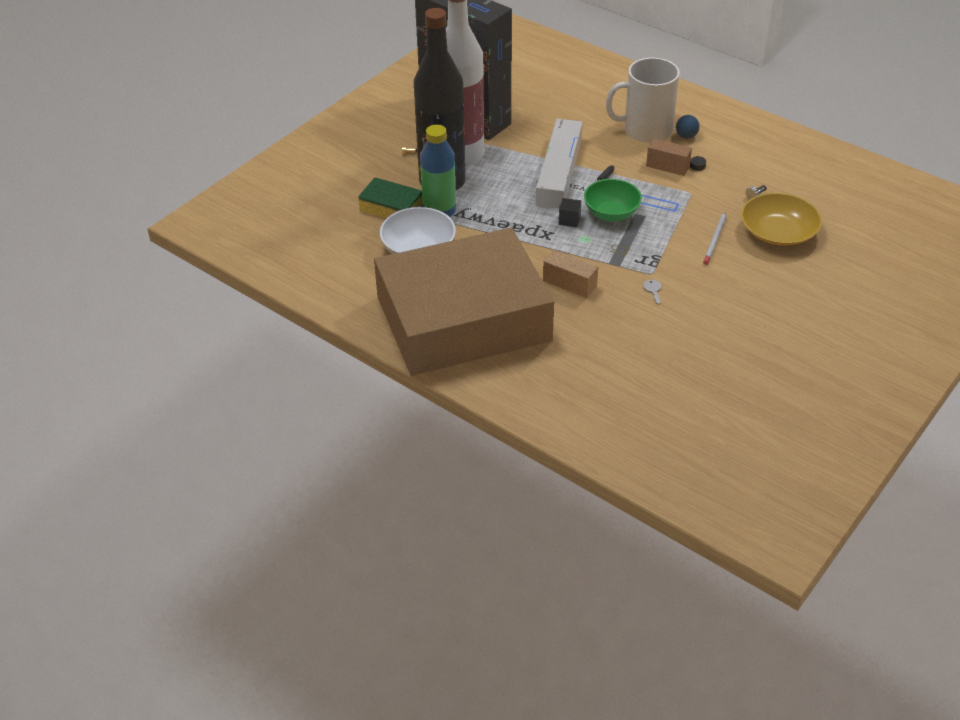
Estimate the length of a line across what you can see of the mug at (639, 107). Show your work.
True span ≈ 13.4 cm
Endpoints: (636, 139), (646, 58)
Apparent span = √((646 − 636)² + (139 − 58)²) = 82 px
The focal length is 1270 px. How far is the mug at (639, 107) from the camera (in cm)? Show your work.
Depth = focal length × true span ÷ apparent span = 1270 × 13.4 ÷ 82 = 207.5 cm
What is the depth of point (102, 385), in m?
3.015
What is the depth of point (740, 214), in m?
1.997
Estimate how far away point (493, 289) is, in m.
1.766
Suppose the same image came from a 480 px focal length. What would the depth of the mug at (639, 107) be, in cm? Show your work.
Depth = focal length × true span ÷ apparent span = 480 × 13.4 ÷ 82 = 78.4 cm
